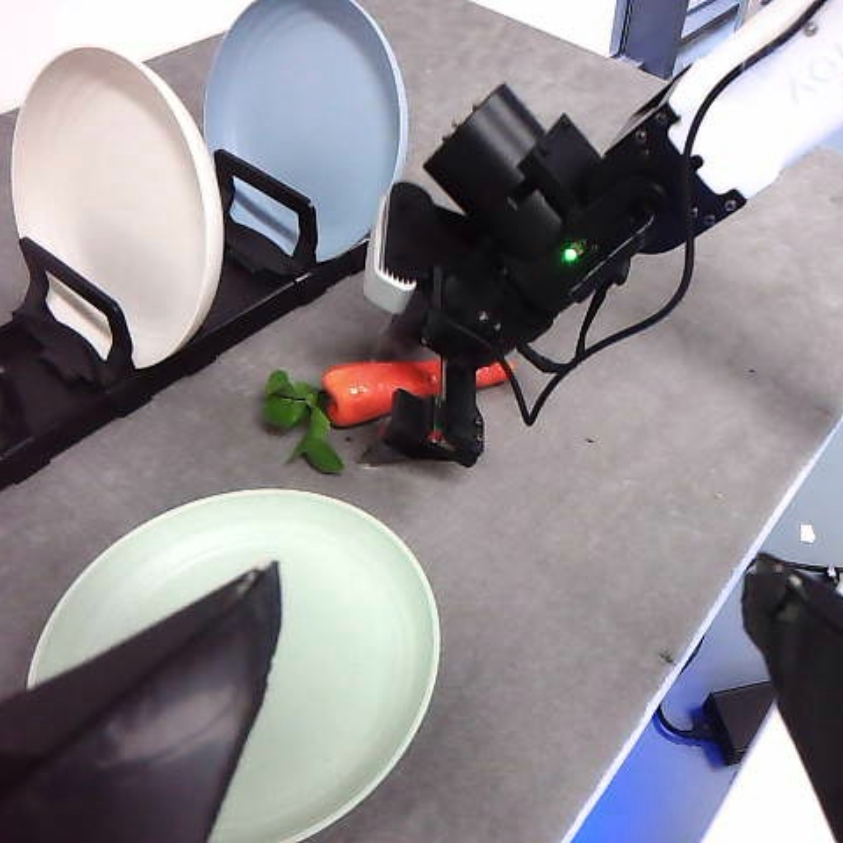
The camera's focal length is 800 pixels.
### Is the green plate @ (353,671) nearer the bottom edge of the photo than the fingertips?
Yes.

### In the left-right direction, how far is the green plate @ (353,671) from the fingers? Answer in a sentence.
The lateral shift required before the jaws line up with the green plate is 8.7 cm left.

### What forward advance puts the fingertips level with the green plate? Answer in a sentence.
Moving straight along its axis, the tool tip reaches the level of the green plate after 23.9 cm.

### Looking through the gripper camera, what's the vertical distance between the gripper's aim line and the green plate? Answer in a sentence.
The up/down move of the end effector in its own frame that lines it up with the green plate is 20.3 cm down.

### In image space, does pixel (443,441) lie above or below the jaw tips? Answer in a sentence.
In the image, pixel (443,441) is above the jaw tips.

